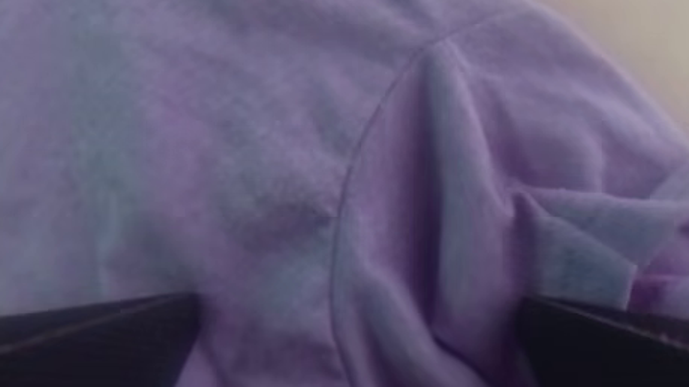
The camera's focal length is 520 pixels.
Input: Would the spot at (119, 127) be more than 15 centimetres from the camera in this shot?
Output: no
